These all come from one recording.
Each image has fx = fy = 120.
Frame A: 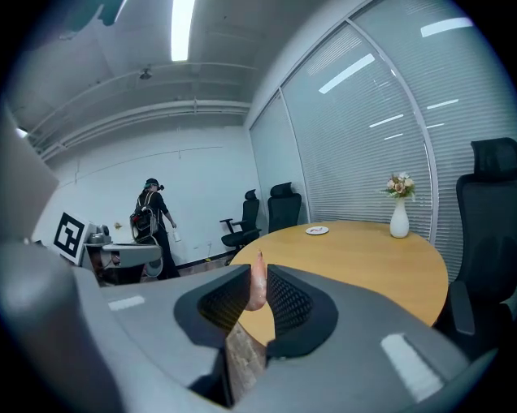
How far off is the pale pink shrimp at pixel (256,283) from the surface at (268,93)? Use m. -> About 2.15 m.
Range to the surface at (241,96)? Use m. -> About 2.06 m.
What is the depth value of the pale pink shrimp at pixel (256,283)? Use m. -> About 0.10 m.
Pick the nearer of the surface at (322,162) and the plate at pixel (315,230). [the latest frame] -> The plate at pixel (315,230).
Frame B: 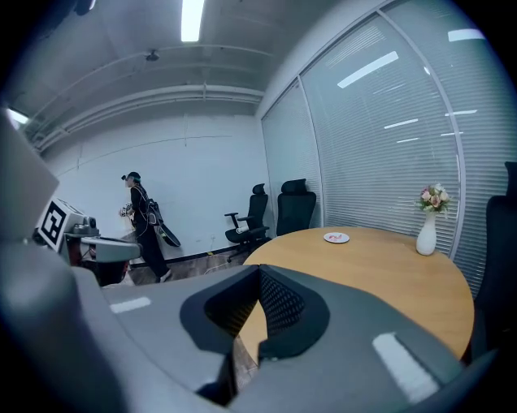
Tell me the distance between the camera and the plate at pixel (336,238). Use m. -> About 0.66 m.
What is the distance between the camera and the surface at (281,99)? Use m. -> About 1.35 m.
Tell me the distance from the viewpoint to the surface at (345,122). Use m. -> About 0.74 m.
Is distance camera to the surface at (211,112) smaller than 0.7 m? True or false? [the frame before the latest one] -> False.
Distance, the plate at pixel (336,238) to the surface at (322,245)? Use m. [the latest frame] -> About 0.11 m.
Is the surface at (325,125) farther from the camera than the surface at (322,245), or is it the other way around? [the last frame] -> The surface at (325,125).
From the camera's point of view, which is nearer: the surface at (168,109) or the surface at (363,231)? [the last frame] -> The surface at (363,231).
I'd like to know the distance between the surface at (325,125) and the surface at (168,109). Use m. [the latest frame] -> About 2.59 m.
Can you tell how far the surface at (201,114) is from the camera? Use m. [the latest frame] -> About 1.81 m.
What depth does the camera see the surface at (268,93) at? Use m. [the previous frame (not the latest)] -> About 1.40 m.
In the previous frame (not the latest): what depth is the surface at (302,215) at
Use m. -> About 1.39 m.
